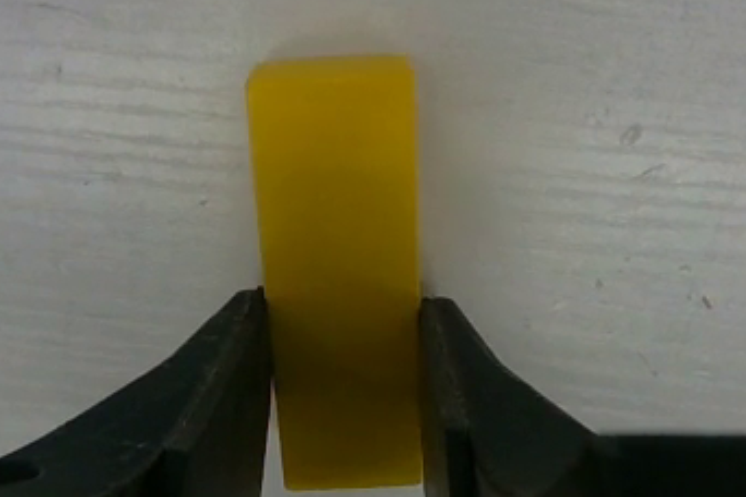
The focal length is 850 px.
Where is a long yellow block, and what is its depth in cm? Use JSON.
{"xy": [339, 251], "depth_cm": 13.5}
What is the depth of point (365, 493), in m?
0.169
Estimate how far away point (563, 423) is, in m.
0.089
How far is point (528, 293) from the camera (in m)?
0.153
